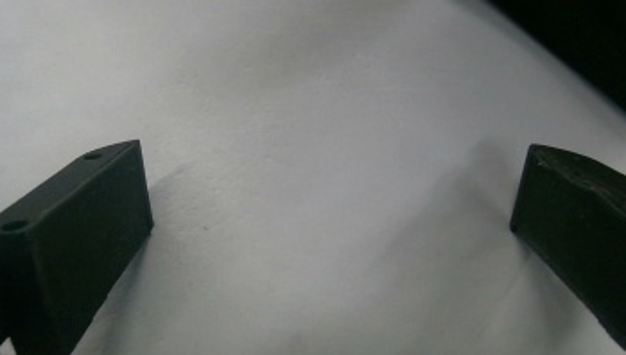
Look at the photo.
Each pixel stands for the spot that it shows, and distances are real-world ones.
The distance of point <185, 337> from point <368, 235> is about 0.048 metres.
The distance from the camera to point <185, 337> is 0.087 metres.
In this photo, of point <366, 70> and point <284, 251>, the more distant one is point <366, 70>.
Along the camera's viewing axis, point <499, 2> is 0.132 metres out.
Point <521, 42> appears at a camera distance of 0.125 metres.
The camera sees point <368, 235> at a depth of 0.097 metres.
